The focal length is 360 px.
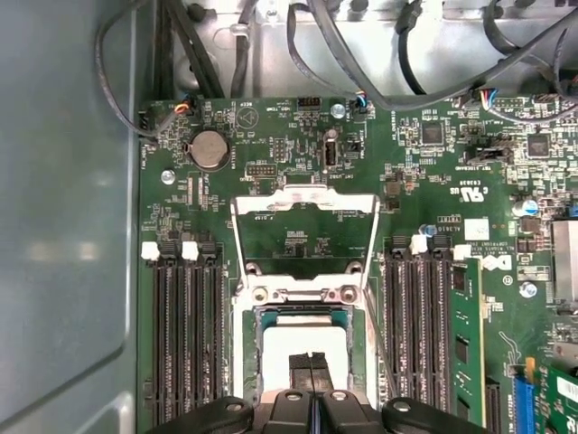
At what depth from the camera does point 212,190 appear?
0.649 ft

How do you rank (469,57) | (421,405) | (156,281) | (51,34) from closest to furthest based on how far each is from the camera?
1. (421,405)
2. (51,34)
3. (156,281)
4. (469,57)

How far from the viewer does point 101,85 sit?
16.6 centimetres

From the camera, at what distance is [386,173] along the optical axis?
0.197 metres

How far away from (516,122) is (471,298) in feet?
0.308

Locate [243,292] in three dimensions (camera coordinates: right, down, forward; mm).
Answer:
(-23, 38, 190)

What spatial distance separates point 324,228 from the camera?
0.195 metres

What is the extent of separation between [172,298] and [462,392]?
6.05 inches

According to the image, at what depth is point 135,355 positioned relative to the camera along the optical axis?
0.192 meters

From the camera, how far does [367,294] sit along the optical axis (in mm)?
188

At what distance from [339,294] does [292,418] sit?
9.9 centimetres

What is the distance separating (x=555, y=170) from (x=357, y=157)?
0.109 metres

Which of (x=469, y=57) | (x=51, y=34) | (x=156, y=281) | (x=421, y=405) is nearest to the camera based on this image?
(x=421, y=405)

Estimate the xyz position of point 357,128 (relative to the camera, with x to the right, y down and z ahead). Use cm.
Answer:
(3.9, -5.1, 19.8)

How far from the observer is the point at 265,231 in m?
0.196

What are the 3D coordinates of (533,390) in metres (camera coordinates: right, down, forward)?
(0.123, 0.085, 0.178)

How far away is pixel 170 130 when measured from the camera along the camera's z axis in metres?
0.200

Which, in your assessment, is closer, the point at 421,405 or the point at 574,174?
the point at 421,405

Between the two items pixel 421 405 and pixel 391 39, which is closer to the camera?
pixel 421 405

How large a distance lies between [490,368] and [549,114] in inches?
5.63

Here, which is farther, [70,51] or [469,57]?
[469,57]

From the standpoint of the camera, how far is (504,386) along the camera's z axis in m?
0.189

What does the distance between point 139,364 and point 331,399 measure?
5.02 inches
